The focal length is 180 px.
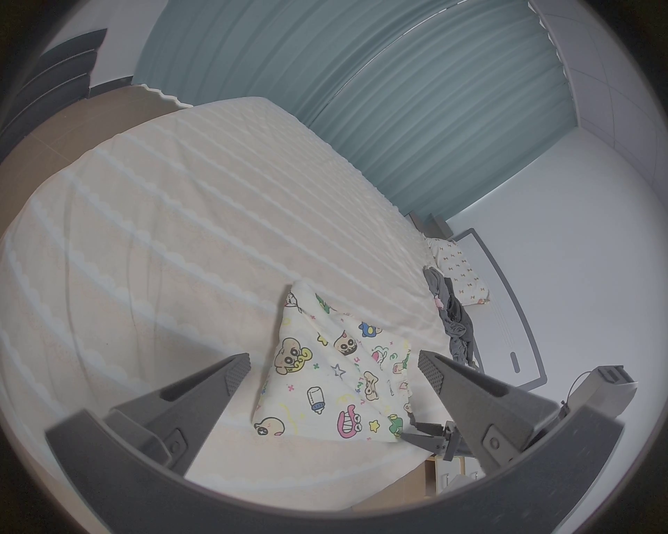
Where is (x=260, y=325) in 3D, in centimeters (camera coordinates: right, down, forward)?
(-10.0, 8.1, 23.2)

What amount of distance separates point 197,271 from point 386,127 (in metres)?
1.52

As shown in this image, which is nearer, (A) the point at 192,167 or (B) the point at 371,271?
(A) the point at 192,167

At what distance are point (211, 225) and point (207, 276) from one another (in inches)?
3.64

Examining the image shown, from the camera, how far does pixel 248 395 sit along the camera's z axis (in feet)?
0.55

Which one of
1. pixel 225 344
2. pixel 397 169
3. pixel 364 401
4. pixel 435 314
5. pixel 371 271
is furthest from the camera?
pixel 397 169

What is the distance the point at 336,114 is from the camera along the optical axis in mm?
1055

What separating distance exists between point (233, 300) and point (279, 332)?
0.08 m

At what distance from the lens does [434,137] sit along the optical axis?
114.6 cm

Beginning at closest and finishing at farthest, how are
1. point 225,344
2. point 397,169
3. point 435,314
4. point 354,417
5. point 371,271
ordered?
point 225,344, point 354,417, point 371,271, point 435,314, point 397,169

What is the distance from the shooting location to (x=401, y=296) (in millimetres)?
586

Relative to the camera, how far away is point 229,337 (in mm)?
197

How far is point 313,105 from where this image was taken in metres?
1.00

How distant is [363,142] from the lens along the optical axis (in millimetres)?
1221

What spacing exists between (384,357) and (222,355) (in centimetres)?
28.7

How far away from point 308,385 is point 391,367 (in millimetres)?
211

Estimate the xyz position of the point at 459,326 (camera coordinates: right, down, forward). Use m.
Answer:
(0.641, 0.300, 0.772)

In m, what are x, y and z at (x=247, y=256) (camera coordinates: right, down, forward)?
(-0.138, -0.017, 0.274)

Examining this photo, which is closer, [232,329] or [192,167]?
[232,329]

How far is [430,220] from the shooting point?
6.032 ft

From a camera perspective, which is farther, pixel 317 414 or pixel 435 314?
pixel 435 314

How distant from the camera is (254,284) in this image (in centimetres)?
26.1

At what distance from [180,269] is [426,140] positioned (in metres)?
1.72
